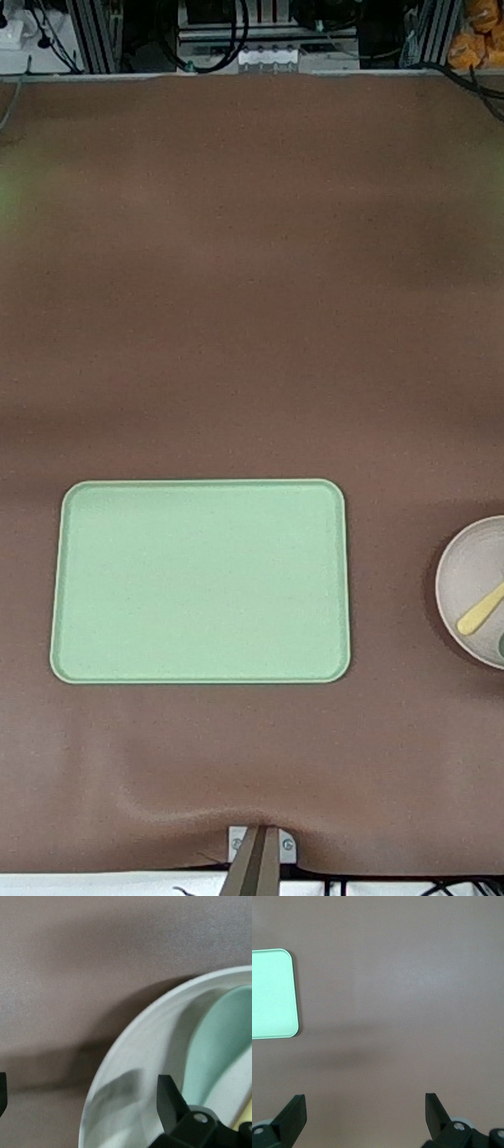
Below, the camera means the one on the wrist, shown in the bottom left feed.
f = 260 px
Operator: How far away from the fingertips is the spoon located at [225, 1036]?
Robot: 0.09 m.
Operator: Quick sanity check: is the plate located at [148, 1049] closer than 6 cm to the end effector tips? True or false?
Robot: True.
